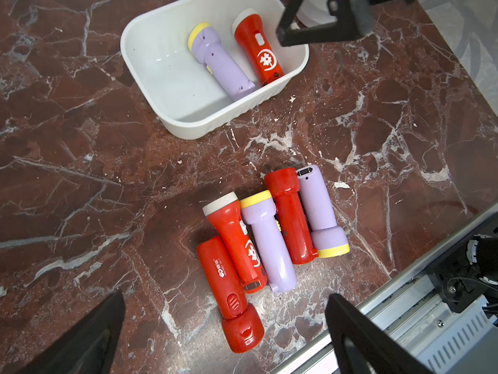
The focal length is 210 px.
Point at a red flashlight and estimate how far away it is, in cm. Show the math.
Location: (282, 182)
Endpoints: (278, 220), (303, 213)
Size in the image = √((303 − 278)² + (220 − 213)²) = 26 px
Physical size ≈ 3.5 cm
Depth = focal length × physical size / size in the image = 210 × 3.5 / 26 = 28.3 cm
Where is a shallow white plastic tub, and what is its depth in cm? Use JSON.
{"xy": [189, 100], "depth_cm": 32.8}
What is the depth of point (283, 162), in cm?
33.4
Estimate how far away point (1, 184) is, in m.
0.267
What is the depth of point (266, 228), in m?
0.271
